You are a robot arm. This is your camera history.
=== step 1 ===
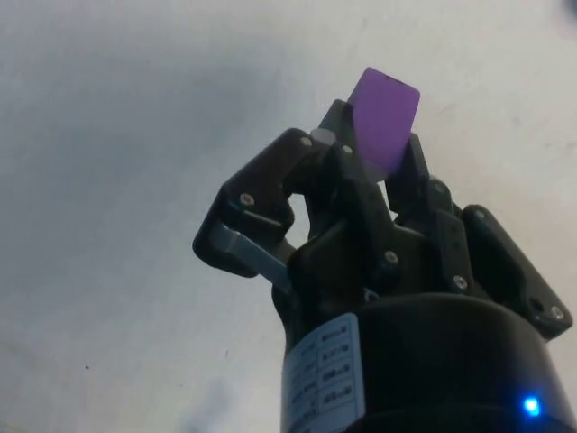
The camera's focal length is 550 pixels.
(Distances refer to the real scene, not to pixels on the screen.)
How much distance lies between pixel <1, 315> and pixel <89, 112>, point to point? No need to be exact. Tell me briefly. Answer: Straight-line distance, pixel <1, 315> to pixel <89, 112>: 215mm.
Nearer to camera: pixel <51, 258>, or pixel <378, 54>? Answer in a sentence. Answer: In this photo, of pixel <51, 258> and pixel <378, 54>, the one closer to the camera is pixel <378, 54>.
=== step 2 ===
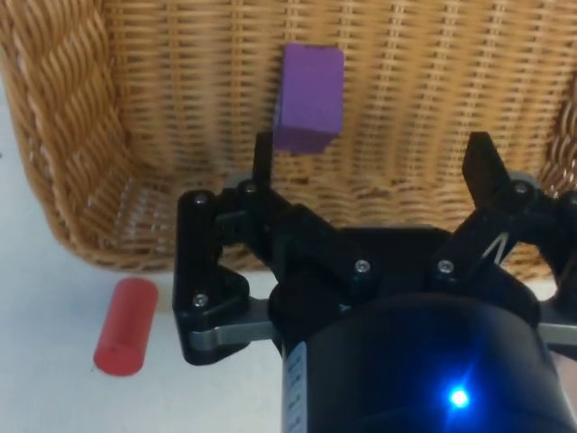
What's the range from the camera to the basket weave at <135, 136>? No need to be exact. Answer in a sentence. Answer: Relative to the camera, the basket weave at <135, 136> sits at a depth of 285mm.
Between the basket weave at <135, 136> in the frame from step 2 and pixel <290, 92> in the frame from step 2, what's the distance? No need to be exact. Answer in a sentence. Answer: From the basket weave at <135, 136> in the frame from step 2 to pixel <290, 92> in the frame from step 2 it is 86mm.
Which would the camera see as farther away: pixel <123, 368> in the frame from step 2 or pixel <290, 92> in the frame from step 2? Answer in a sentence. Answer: Of pixel <123, 368> in the frame from step 2 and pixel <290, 92> in the frame from step 2, the one sitting further away is pixel <123, 368> in the frame from step 2.
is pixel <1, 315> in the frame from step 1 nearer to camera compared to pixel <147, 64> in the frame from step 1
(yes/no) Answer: No.
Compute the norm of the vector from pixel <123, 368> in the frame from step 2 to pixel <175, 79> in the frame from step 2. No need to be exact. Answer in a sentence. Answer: The direct distance between pixel <123, 368> in the frame from step 2 and pixel <175, 79> in the frame from step 2 works out to 172mm.
